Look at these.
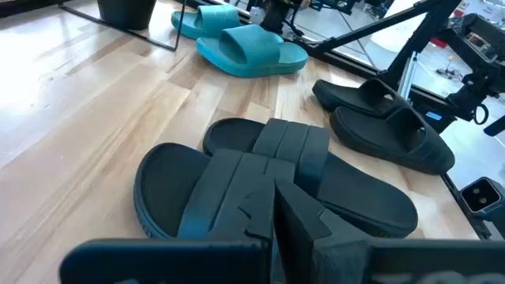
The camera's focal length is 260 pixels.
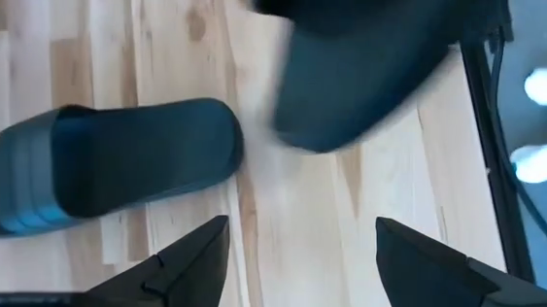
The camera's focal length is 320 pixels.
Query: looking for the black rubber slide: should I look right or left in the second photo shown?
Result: left
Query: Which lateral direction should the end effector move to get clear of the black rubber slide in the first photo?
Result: left
